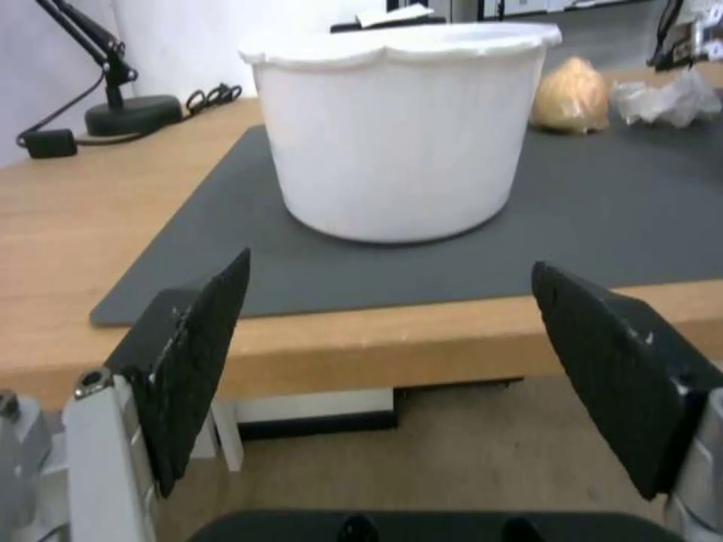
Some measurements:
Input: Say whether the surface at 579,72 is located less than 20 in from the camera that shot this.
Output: Yes.
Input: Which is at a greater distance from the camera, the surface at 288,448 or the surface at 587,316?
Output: The surface at 288,448.
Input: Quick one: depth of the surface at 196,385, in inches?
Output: 3.6 in.
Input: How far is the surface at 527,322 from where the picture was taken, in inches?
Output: 7.3 in.
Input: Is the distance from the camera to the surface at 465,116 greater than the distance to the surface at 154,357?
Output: Yes.
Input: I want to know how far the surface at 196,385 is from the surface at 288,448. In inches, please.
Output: 41.4 in.
